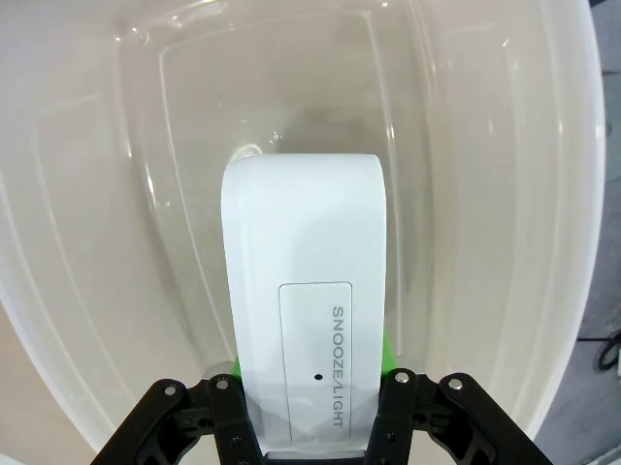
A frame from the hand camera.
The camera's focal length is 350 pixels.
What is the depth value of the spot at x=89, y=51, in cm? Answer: Somewhere near 15.7 cm.
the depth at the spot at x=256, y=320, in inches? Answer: Depth: 3.7 in.
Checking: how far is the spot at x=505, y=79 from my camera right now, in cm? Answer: Looks like 11.7 cm.
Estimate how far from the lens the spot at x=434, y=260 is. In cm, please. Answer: 19.9 cm.
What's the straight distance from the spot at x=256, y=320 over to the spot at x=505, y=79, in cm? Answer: Estimated: 12.8 cm.
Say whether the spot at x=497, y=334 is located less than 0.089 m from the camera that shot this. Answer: No.
